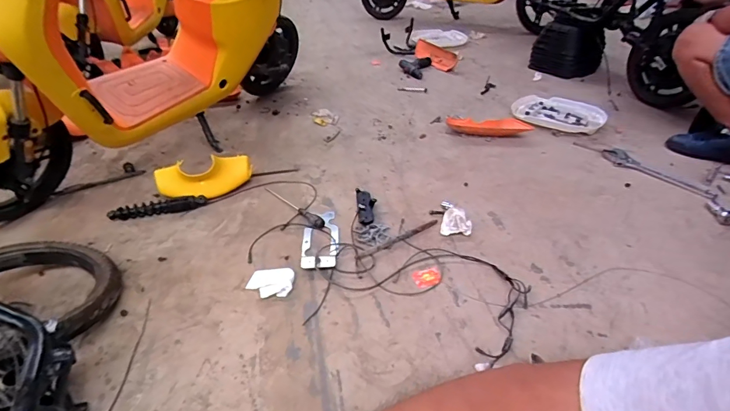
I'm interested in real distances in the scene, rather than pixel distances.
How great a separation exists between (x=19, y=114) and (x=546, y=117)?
5.898 feet

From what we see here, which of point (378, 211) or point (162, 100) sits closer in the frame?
point (378, 211)

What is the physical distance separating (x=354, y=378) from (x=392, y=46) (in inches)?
82.37

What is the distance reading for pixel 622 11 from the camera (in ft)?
6.518

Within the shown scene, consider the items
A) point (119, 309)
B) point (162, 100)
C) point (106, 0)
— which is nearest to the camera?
point (119, 309)

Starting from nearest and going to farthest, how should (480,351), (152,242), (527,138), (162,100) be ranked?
1. (480,351)
2. (152,242)
3. (162,100)
4. (527,138)

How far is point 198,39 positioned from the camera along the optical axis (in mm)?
1389

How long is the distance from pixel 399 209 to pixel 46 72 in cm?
97.0

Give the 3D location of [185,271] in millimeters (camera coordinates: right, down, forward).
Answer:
(-477, 174, 1064)

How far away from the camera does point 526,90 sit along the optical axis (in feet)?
6.766

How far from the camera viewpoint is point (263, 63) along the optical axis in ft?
5.608

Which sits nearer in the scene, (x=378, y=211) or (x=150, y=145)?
(x=378, y=211)

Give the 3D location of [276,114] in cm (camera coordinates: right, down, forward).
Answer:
(-39.5, -40.3, 177.8)

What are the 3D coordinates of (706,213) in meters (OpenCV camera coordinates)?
(1.021, 0.023, 1.194)

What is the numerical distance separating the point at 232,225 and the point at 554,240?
3.050 ft

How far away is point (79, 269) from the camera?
105.8 cm

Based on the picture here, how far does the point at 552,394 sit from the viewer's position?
0.792 feet

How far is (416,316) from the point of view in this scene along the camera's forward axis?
3.038 feet

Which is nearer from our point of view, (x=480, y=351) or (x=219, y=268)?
(x=480, y=351)

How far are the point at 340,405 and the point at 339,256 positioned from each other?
0.389 metres

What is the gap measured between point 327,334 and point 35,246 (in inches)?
30.41

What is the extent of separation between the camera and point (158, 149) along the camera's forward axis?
1.565 meters

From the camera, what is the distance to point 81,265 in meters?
1.021
